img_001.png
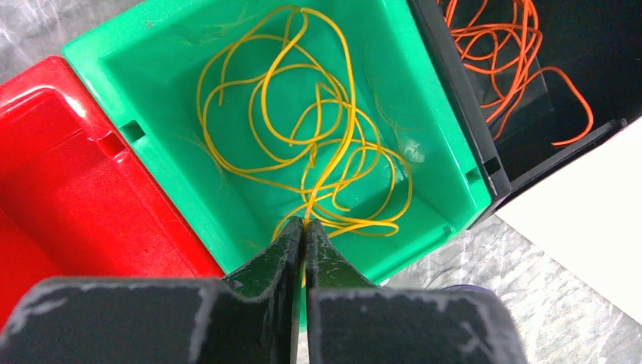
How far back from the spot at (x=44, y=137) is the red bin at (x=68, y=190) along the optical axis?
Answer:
0.035 m, approximately.
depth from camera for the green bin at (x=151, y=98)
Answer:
0.142 m from the camera.
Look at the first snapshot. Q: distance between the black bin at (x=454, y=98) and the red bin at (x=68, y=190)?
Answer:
Best guess: 0.218 m.
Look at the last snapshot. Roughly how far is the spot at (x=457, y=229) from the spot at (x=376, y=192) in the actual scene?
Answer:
About 0.059 m, straight-line.
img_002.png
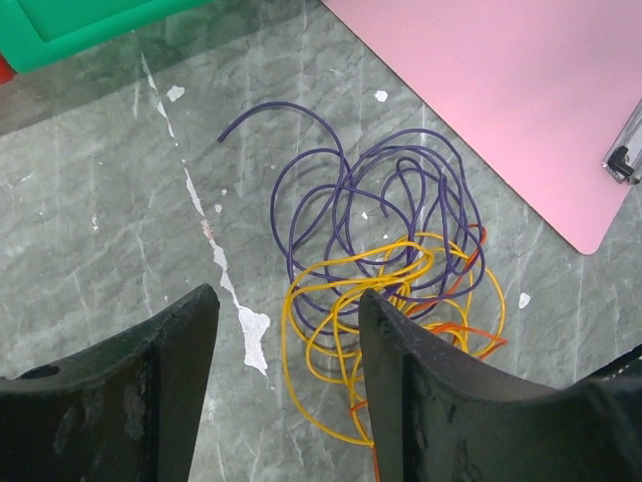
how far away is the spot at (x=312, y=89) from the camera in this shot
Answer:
0.234 m, roughly.
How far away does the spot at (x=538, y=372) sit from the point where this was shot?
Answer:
Roughly 0.292 m.
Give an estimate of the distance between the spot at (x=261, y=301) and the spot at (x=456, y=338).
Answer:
~0.119 m
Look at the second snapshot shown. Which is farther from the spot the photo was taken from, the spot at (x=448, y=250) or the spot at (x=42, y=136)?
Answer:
My answer is the spot at (x=448, y=250).
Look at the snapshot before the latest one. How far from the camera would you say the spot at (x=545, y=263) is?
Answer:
The camera is 0.268 m from the spot at (x=545, y=263).
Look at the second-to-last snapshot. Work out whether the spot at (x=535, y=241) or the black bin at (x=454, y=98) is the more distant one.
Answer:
I think the spot at (x=535, y=241).
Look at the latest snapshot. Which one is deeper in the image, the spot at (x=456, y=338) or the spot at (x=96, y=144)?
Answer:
The spot at (x=456, y=338) is farther.
